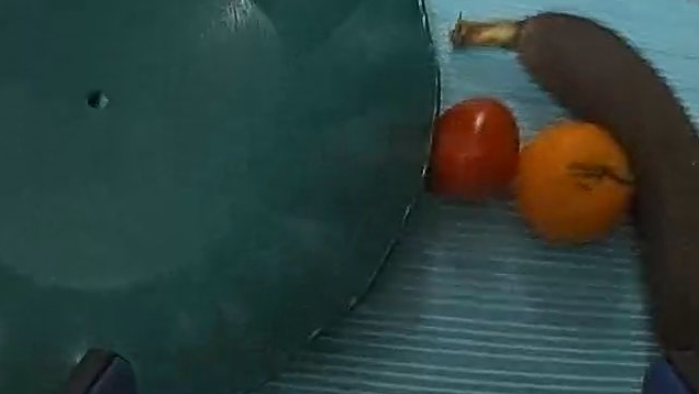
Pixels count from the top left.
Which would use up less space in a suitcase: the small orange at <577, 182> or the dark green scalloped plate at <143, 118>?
the small orange
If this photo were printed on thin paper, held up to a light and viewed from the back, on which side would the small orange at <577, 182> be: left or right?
left
